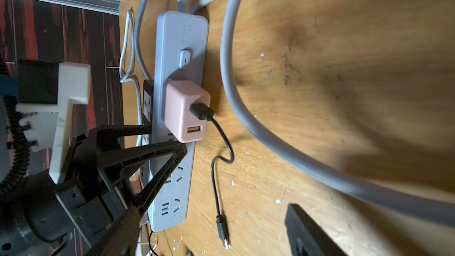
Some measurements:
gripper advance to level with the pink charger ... 7.9cm.
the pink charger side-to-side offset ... 2.4cm left.
